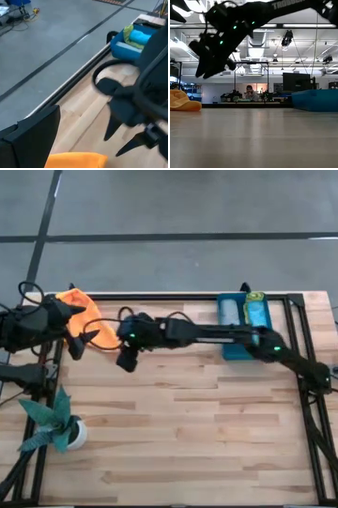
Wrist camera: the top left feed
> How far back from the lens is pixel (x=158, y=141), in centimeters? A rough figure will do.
~20 centimeters
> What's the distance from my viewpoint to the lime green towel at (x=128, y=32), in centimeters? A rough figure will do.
~61 centimeters
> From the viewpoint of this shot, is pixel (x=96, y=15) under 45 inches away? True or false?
false
